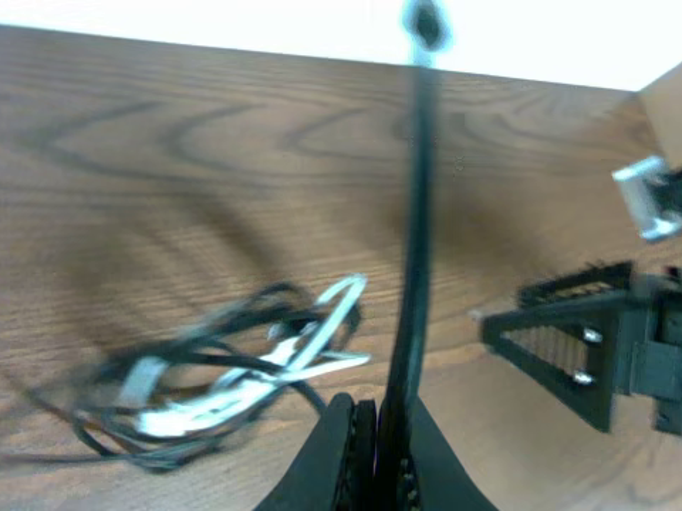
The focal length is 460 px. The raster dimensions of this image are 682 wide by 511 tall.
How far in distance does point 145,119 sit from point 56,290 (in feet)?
0.51

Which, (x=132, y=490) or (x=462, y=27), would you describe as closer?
(x=132, y=490)

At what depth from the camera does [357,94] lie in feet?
1.65

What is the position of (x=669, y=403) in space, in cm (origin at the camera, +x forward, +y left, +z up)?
(19.9, -15.1, -6.8)

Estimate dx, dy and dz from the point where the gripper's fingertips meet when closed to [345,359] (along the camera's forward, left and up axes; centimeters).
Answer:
(30.2, 0.2, -5.6)

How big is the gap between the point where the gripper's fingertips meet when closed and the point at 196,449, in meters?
0.28

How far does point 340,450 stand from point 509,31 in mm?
586

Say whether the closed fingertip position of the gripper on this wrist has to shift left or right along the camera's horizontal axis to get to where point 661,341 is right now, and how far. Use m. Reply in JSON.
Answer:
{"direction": "right", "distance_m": 0.140}

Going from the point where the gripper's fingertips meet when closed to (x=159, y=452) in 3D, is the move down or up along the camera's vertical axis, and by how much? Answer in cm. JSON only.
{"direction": "down", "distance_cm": 9.9}

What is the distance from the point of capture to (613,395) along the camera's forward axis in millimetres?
201

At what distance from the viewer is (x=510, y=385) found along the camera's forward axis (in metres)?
0.46

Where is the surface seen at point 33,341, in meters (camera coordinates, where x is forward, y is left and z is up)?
(0.313, 0.198, -0.056)

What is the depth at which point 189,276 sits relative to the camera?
1.204 ft

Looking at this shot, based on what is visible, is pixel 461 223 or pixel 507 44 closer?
pixel 461 223

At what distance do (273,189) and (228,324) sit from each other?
12.9cm

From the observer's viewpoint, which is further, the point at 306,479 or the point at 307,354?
the point at 307,354

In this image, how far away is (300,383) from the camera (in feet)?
1.23

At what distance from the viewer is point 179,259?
36.8cm

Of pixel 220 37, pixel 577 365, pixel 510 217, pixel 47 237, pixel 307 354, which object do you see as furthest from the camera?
pixel 510 217

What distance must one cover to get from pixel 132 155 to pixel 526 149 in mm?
471

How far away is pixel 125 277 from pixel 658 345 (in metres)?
0.34

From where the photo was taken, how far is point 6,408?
29.7 cm

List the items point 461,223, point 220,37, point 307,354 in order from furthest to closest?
point 461,223, point 220,37, point 307,354

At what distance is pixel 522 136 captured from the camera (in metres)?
0.60

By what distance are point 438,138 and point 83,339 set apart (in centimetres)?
40.5

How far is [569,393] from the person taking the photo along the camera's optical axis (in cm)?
21.9

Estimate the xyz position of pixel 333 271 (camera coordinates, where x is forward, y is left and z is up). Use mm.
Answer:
(420, 6, -15)
